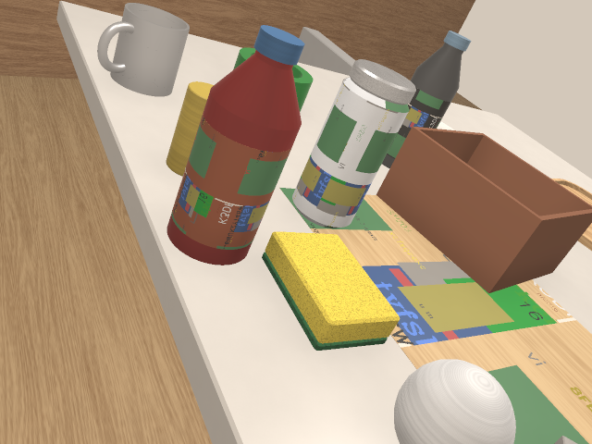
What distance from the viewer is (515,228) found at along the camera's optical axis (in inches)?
19.39

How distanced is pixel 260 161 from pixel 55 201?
158.6cm

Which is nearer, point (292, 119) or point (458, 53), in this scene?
point (292, 119)

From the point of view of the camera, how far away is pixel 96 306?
1.440m

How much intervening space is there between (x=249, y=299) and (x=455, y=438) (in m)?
0.165

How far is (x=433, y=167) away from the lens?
554 millimetres

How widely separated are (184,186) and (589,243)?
2.013 ft

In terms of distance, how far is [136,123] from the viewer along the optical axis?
1.750 feet

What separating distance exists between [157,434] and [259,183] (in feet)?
3.330

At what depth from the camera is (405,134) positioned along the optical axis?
67.8 cm

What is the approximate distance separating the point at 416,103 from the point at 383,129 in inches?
9.32

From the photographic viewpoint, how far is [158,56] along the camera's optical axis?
57.9 cm

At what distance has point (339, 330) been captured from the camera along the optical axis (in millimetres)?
352

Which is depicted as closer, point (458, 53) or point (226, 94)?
point (226, 94)

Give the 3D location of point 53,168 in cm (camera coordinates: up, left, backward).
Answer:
(18.7, 85.2, -188.8)

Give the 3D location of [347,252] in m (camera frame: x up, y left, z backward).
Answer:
(-0.025, -0.041, -0.424)

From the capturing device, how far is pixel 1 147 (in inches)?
73.92

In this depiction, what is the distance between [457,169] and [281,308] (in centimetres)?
25.8

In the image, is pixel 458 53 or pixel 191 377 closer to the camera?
pixel 191 377

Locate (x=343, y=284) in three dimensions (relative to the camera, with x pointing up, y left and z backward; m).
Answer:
(-0.045, -0.035, -0.385)

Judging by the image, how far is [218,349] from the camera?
32.6 cm
